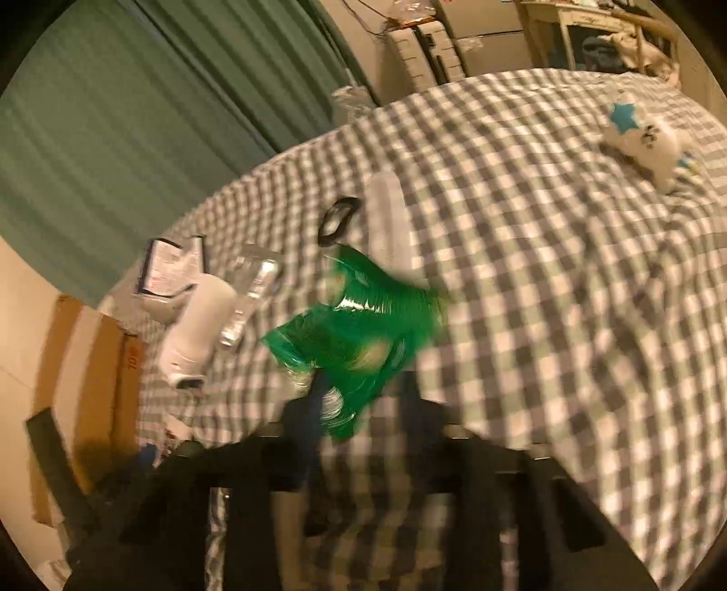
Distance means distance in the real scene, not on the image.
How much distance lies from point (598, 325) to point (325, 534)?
16.3 cm

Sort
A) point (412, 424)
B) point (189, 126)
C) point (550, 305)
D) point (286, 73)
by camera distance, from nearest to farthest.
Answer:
point (412, 424) < point (550, 305) < point (189, 126) < point (286, 73)

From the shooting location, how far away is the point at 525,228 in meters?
0.134

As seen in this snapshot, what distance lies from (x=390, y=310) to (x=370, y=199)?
10.3 centimetres

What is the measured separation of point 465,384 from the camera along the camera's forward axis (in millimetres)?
117

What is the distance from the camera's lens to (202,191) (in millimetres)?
1171

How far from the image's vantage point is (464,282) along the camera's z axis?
0.459 feet

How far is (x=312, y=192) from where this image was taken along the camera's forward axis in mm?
243

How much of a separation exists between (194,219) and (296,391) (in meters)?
0.313

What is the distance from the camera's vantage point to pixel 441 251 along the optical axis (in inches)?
6.05

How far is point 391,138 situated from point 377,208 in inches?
3.04

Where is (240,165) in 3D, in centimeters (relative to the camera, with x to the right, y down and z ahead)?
(-79.9, -89.4, 153.1)

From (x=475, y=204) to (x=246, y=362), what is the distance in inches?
7.33

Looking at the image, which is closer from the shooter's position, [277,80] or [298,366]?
[298,366]

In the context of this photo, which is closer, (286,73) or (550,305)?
(550,305)

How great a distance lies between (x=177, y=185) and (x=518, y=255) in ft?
4.619

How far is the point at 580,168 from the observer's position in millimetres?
128

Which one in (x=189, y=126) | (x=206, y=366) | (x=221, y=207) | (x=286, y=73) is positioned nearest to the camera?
(x=206, y=366)

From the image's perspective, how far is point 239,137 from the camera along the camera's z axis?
1508 millimetres

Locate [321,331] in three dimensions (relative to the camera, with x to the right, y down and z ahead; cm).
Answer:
(-2.0, 1.3, 13.0)

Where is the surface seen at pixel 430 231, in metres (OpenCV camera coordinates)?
(0.041, -0.044, 0.162)

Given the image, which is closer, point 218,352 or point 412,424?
point 412,424

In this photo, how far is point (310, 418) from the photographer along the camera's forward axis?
88mm
